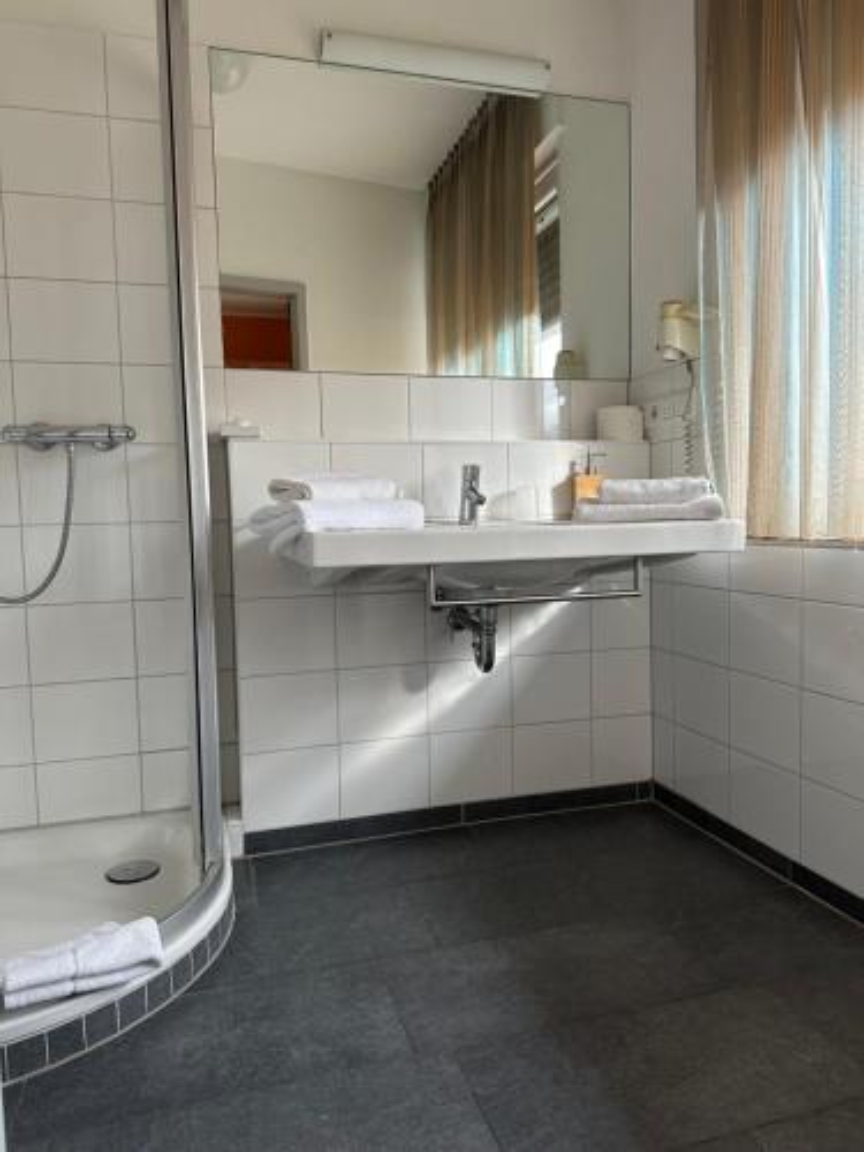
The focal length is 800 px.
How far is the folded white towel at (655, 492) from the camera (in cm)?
183.4
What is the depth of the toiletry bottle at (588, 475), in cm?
222.9
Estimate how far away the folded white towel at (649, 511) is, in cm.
181.4
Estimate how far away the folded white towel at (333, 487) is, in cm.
174.1
